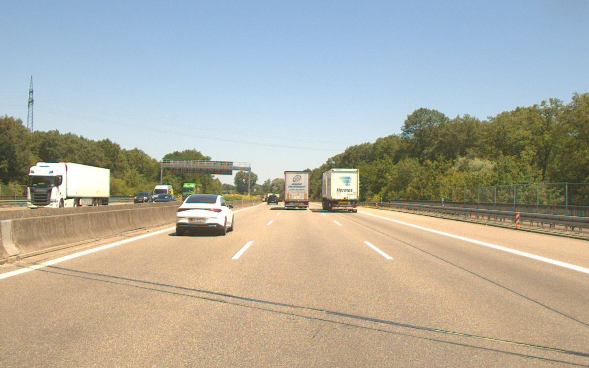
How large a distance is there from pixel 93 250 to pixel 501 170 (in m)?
53.5

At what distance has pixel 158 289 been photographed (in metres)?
11.3

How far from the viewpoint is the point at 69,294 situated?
10.7m

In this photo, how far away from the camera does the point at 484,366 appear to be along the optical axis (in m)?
6.04

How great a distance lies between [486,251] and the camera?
19077 mm

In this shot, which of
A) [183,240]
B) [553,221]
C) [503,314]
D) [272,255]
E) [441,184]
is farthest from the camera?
[441,184]

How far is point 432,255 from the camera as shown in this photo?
698 inches

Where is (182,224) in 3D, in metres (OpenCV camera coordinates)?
(-3.65, 1.25, 21.45)

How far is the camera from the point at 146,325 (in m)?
8.04

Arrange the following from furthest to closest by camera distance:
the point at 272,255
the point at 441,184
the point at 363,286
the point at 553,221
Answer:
the point at 441,184
the point at 553,221
the point at 272,255
the point at 363,286

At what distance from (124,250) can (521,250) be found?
38.4 feet

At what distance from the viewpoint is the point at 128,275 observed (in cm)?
1320

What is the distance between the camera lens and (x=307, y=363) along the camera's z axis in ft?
20.4

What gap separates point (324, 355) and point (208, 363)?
3.72 ft

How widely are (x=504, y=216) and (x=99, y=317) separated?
2864 cm

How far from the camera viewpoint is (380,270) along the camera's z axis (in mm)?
14141

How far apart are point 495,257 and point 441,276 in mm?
4960

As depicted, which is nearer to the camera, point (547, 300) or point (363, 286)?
point (547, 300)

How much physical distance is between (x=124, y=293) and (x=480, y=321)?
5.68 meters

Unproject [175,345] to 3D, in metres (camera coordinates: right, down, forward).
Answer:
(-1.24, 1.62, 6.92)

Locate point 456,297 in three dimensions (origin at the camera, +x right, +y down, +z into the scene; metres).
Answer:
(2.53, 1.69, 10.18)

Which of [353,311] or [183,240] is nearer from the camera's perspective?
[353,311]

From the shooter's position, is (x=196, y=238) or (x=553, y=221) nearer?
(x=196, y=238)
